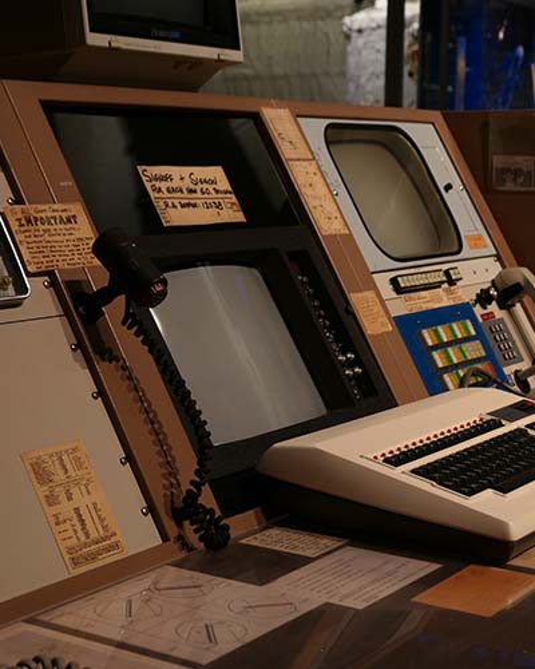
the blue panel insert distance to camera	321 cm
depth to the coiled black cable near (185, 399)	255 cm
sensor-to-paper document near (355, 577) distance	237 cm
